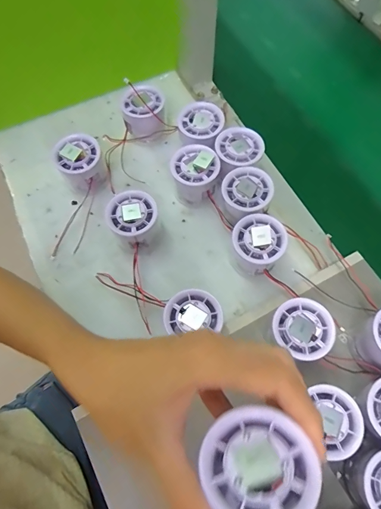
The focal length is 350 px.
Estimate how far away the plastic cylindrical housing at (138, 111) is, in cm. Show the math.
Opposite edges: (142, 84), (142, 137)
Physical size ≈ 7.0 cm
Size in the image = 137 − 84 = 53 px
Distance from the camera = focal length × physical size / size in the image = 350 × 7.0 / 53 = 46.2 cm
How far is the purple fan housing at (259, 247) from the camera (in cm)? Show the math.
Opposite edges: (258, 213), (258, 274)
Physical size ≈ 6.8 cm
Size in the image = 274 − 213 = 61 px
Distance from the camera = focal length × physical size / size in the image = 350 × 6.8 / 61 = 39.0 cm
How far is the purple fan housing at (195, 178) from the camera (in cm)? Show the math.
Opposite edges: (195, 144), (195, 204)
Physical size ≈ 7.4 cm
Size in the image = 204 − 144 = 60 px
Distance from the camera = focal length × physical size / size in the image = 350 × 7.4 / 60 = 43.2 cm
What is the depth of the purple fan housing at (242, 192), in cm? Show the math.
Opposite edges: (235, 168), (234, 224)
Physical size ≈ 6.6 cm
Size in the image = √((235 − 234)² + (224 − 168)²) = 56 px
Distance from the camera = focal length × physical size / size in the image = 350 × 6.6 / 56 = 41.2 cm
